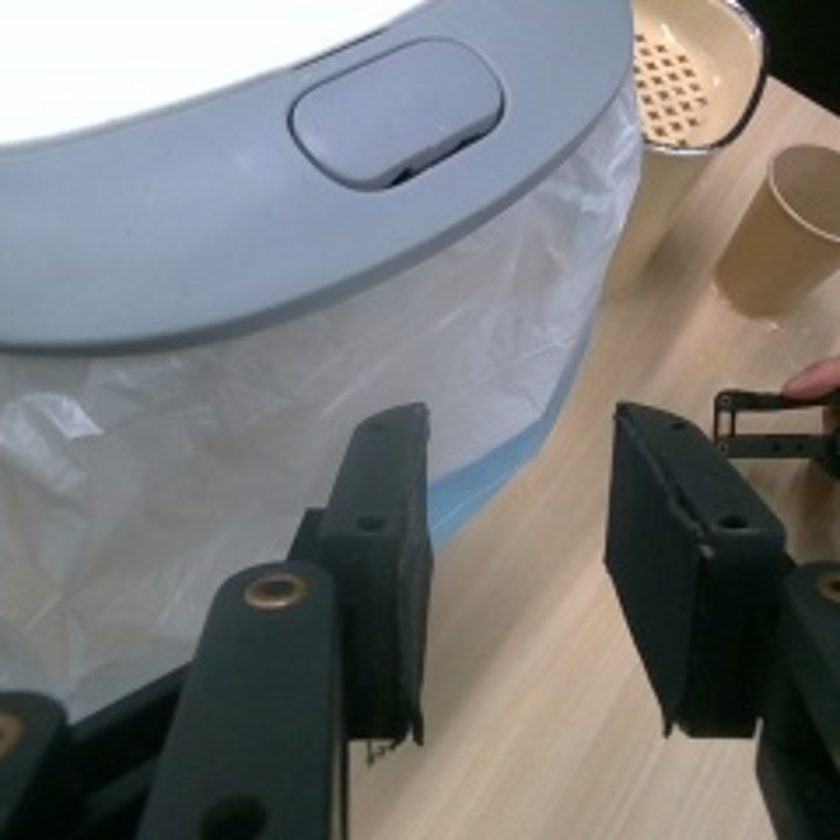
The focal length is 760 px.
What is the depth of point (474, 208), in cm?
12.9
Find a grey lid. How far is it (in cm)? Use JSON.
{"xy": [152, 232], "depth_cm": 11.0}
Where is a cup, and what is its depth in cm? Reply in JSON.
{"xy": [775, 246], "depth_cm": 42.0}
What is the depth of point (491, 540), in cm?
36.2
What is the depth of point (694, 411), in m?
0.421
